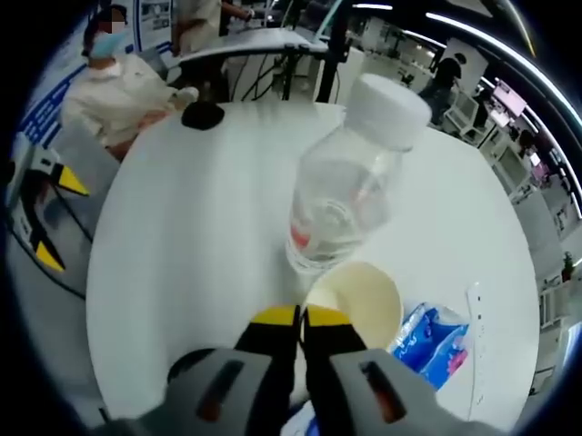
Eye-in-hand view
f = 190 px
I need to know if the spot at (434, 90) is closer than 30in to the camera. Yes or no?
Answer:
No.
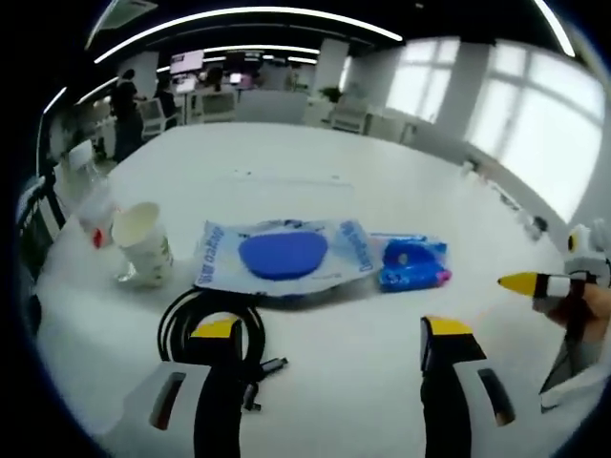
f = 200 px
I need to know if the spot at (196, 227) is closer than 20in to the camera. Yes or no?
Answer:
Yes.
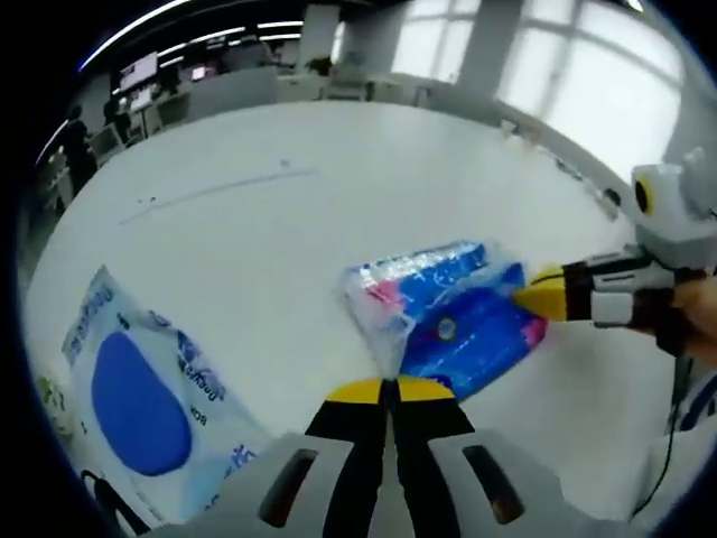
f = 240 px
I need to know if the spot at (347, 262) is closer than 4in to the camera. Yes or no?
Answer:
No.
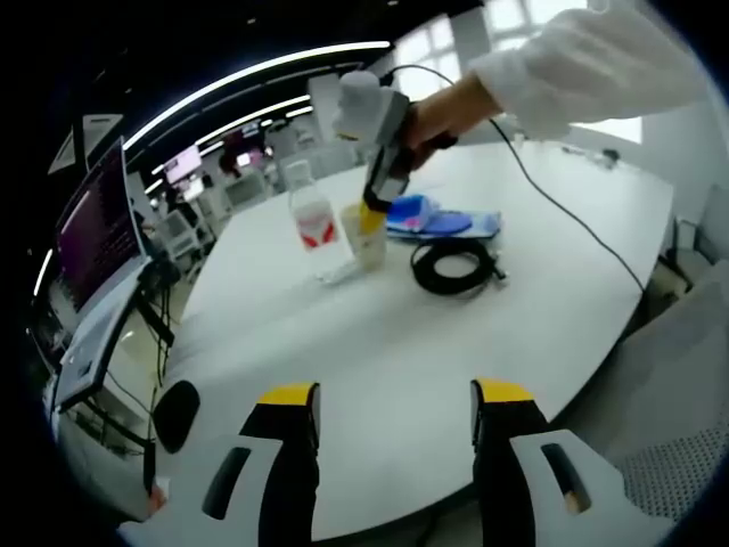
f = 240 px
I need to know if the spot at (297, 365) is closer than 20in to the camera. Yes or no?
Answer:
Yes.
